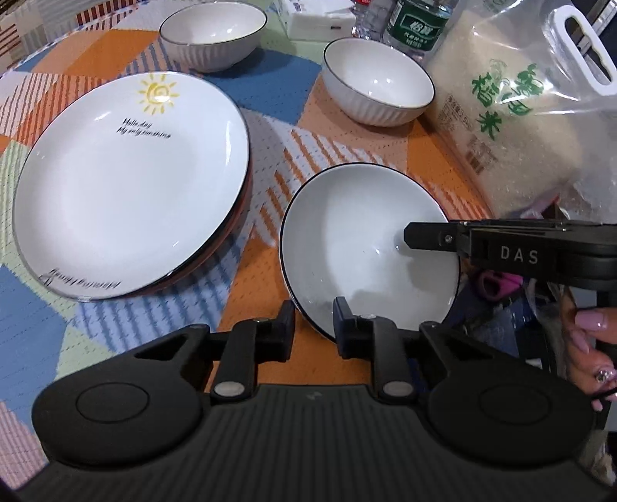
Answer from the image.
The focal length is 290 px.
Q1. From this vantage point, how far off is pixel 491,248 in cm?
A1. 11 centimeters

Q2. Give a pixel on the white tissue pack, and its distance along the optical axis in cm.
A2. 319,17, 30 centimeters

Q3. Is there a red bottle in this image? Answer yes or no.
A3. no

Q4. Find a patterned tablecloth. Give the pixel, then the depth in cm.
A4. 269,154, 25 centimeters

Q5. Does the photo show a green-labelled bottle? Answer yes or no.
A5. yes

Q6. Where along the depth axis is pixel 162,145, counting from the camera in cm?
A6. 20 centimeters

